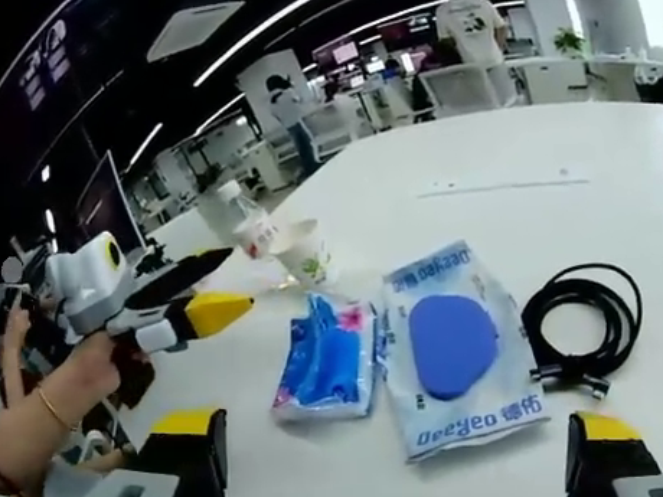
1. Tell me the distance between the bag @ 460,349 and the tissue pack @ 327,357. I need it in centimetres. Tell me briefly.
Around 12 cm, point to point.
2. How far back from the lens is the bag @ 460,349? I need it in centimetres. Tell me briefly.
It's about 22 cm away.
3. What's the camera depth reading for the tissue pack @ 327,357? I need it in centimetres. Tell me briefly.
About 27 cm from the camera.
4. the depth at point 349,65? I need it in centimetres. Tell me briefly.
Estimated at 316 cm.
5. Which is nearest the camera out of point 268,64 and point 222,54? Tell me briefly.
Going with point 222,54.
